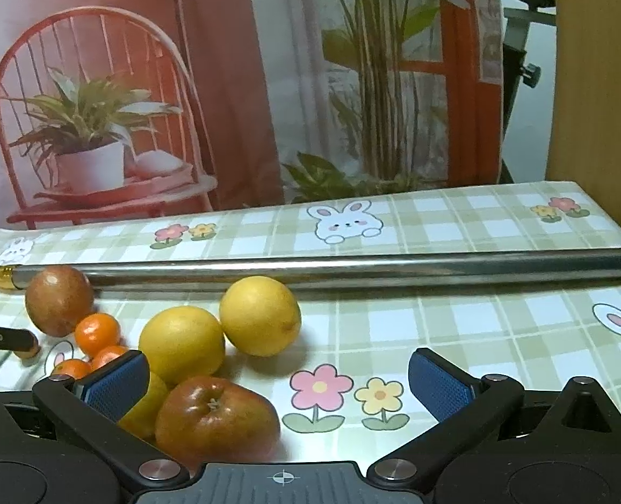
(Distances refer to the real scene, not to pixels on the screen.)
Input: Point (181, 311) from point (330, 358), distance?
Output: Approximately 0.107 m
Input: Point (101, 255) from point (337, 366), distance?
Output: Approximately 0.320 m
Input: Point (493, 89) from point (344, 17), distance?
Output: Approximately 0.269 m
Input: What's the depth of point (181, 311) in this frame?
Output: Approximately 0.254 m
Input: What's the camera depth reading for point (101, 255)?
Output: Approximately 0.430 m
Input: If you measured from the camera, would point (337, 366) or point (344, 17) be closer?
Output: Point (337, 366)
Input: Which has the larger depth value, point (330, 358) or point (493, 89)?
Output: Point (493, 89)
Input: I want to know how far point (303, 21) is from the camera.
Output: Approximately 0.523 m
